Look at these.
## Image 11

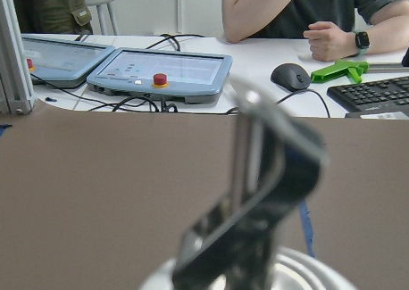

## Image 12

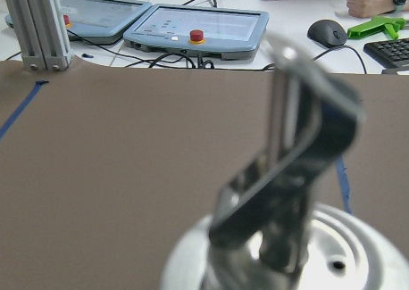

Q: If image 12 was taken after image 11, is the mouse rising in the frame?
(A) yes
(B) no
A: (A) yes
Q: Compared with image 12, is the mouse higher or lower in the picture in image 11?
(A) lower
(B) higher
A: (A) lower
